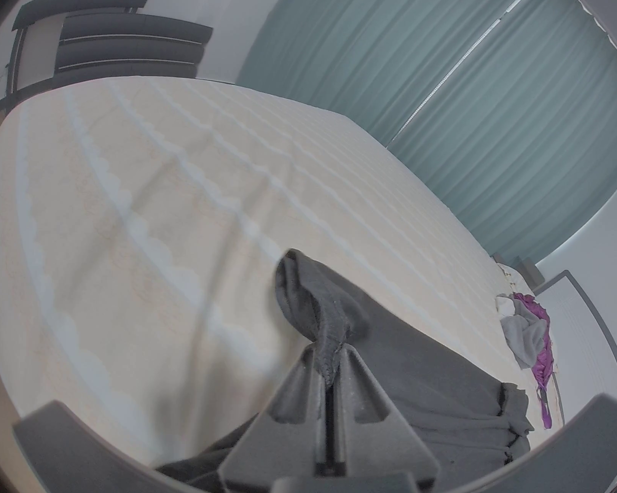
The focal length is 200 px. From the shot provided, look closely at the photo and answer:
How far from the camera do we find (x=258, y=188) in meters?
0.215

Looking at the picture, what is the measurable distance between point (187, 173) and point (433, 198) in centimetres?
105.6

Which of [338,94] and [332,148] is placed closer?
[332,148]

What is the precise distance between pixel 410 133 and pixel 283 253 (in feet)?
4.993

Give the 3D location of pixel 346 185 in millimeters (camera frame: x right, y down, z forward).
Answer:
(67, -111, 343)

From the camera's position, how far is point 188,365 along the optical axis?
9.1 centimetres

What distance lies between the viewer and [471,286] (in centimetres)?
39.6

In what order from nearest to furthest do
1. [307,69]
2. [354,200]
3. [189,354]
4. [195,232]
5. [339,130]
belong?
[189,354]
[195,232]
[354,200]
[339,130]
[307,69]

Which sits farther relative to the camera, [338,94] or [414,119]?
[338,94]

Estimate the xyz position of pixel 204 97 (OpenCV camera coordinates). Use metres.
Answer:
(-0.208, -0.286, 0.305)

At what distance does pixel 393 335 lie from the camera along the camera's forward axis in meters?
0.165

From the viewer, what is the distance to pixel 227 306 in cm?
12.5

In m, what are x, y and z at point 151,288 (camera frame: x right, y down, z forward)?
(-0.099, 0.026, 0.105)

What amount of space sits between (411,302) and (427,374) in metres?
0.096

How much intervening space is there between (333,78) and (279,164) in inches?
61.23

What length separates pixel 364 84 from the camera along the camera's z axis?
117.1 centimetres

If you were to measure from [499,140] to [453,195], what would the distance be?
1.794ft

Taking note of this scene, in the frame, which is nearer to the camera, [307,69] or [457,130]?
[457,130]

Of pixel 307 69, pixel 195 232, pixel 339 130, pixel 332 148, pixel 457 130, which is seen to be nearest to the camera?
pixel 195 232

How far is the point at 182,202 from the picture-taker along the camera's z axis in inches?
6.06

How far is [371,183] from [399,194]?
13.6 centimetres

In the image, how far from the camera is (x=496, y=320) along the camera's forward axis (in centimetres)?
37.0

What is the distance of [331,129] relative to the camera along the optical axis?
626 mm
